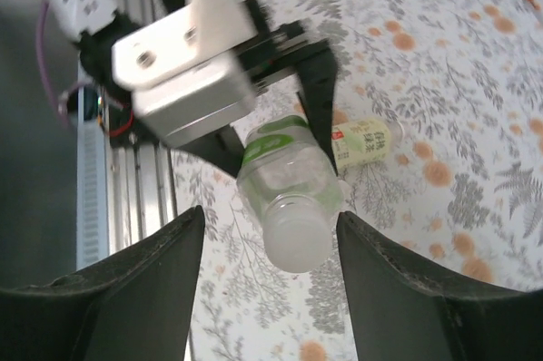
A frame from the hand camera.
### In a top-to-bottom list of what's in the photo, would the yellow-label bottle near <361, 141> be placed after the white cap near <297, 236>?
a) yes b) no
b) no

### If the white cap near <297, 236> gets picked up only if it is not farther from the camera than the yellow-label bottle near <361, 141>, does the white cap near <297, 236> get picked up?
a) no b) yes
b) yes

